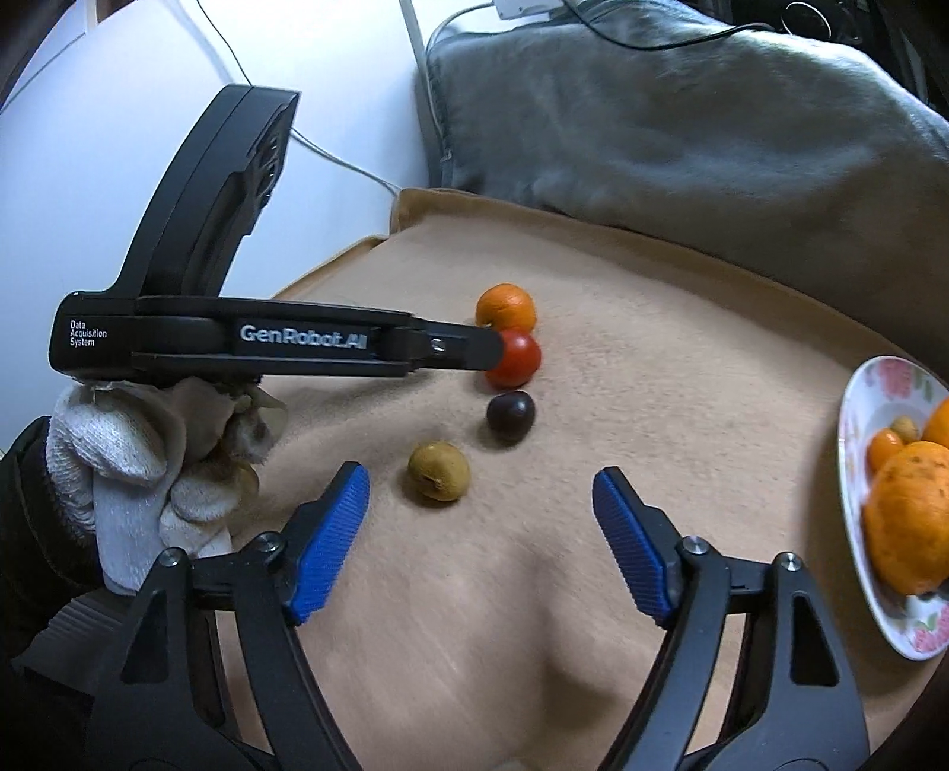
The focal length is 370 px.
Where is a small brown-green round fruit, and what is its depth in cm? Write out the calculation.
Location: (439, 472)
Opposite edges: (407, 471), (470, 471)
Apparent size = 470 - 407 = 63 px
Physical size ~ 2.8 cm
Depth = focal length * physical size / apparent size = 370 * 2.8 / 63 = 16.4 cm
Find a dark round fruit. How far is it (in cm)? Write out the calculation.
Location: (512, 413)
Opposite edges: (510, 392), (510, 442)
Apparent size = 442 - 392 = 50 px
Physical size ~ 2.4 cm
Depth = focal length * physical size / apparent size = 370 * 2.4 / 50 = 17.8 cm
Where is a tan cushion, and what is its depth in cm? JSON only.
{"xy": [479, 633], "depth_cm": 11.6}
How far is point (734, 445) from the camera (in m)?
0.142
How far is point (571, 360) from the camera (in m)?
0.203
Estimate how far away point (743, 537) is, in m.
0.114
